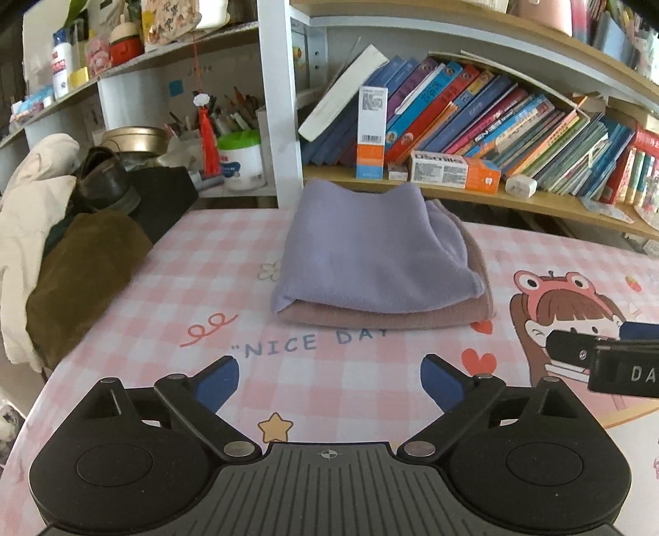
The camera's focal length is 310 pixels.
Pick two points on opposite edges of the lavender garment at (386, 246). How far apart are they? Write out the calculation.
True size: about 17.2 cm
Edges: (285, 246), (466, 247)
Apparent size = sqrt((466 - 285)^2 + (247 - 246)^2) = 181 px
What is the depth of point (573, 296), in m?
0.290
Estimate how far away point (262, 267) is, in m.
0.347
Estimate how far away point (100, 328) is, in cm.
27.3
